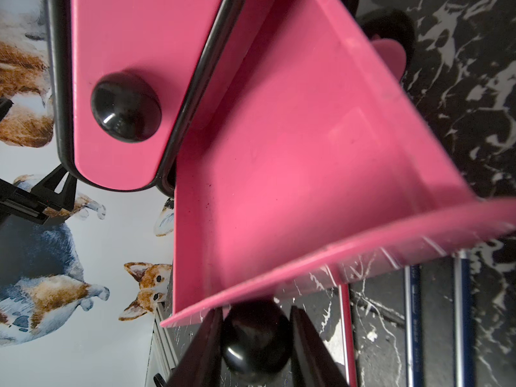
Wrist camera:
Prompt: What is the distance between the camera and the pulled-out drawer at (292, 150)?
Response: roughly 116 mm

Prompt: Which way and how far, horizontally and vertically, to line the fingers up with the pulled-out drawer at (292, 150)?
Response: 17 mm to the right, 57 mm up

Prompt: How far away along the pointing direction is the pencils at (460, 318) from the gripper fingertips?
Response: roughly 10 mm

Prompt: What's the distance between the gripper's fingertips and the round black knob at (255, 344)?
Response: roughly 21 mm

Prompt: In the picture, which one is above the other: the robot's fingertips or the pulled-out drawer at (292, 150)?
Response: the pulled-out drawer at (292, 150)

